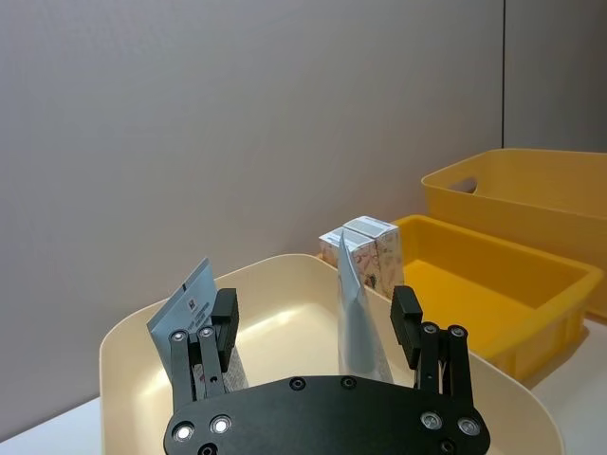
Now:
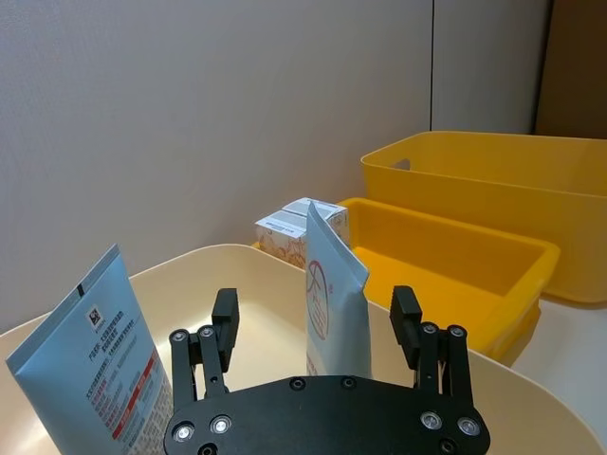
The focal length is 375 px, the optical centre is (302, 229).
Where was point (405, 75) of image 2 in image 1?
[471, 97]
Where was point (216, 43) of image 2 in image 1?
[289, 91]
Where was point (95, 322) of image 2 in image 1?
[192, 308]
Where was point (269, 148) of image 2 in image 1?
[335, 173]
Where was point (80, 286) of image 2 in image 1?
[184, 285]
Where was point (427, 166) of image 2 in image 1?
[495, 182]
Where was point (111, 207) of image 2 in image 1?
[208, 223]
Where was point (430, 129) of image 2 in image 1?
[501, 145]
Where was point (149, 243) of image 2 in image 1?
[235, 251]
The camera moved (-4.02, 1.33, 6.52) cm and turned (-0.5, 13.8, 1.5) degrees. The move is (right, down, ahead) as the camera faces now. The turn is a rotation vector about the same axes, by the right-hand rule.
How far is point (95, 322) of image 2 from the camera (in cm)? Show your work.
Same point in image 1: (192, 308)
Lens distortion: small
Without the rotation = (192, 308) rotated by (0.5, -13.8, -1.5) degrees = (87, 317)
Parallax in x = 87 - 95 = -8 px, too small to triangulate
Estimated depth ~ 14.8 cm
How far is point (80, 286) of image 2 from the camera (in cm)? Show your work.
Same point in image 1: (184, 285)
Lens distortion: small
Without the rotation = (184, 285) rotated by (0.5, -13.8, -1.5) degrees = (76, 293)
Parallax in y = 293 - 286 = 7 px, too small to triangulate
Estimated depth ~ 14.4 cm
